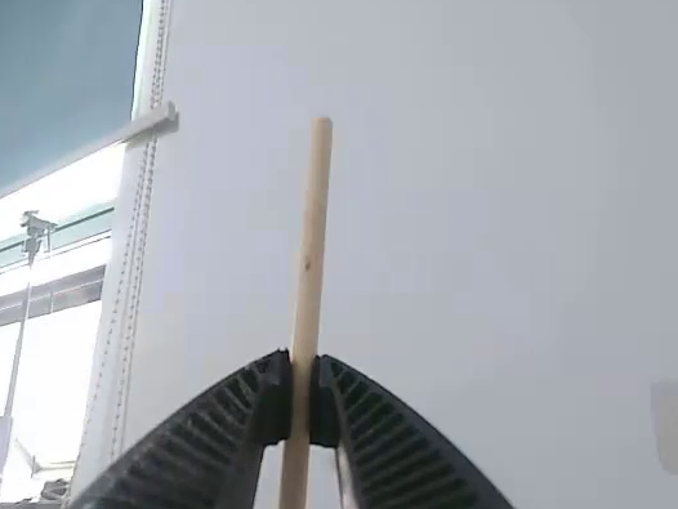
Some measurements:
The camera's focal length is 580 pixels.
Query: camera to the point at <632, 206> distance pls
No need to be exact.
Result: Its depth is about 456mm.
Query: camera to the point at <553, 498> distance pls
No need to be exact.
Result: Its depth is about 435mm.
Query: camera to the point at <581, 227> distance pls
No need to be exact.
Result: Its depth is about 469mm.
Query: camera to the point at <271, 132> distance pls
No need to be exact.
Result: Its depth is about 658mm.
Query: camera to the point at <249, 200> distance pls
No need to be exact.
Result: Its depth is about 650mm.
